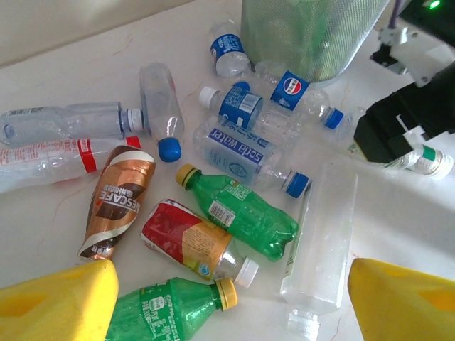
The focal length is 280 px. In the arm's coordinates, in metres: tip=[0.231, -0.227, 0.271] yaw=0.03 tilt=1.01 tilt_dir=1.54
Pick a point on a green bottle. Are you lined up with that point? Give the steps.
Green bottle: at (231, 205)
Going straight down, the gripper lands at: (211, 322)
Error right in the image ≈ 0.017 m
Error up in the image ≈ 0.113 m
Image right, in the arm's axes = (cos(yaw), sin(yaw)) = (cos(0.03), sin(0.03)) = (1.000, 0.030)
Image up, in the arm's axes = (-sin(yaw), cos(yaw)) = (-0.030, 1.000)
Move = error right × image right + error up × image up = 0.017 × (1.000, 0.030) + 0.113 × (-0.030, 1.000) = (0.014, 0.114) m
New position = tip + move = (0.231, -0.227) + (0.014, 0.114) = (0.245, -0.113) m
Distance to move = √(0.014² + 0.114²) = 0.115 m
Lined up (within 0.02 m)? 0.115 ≥ 0.02, so no
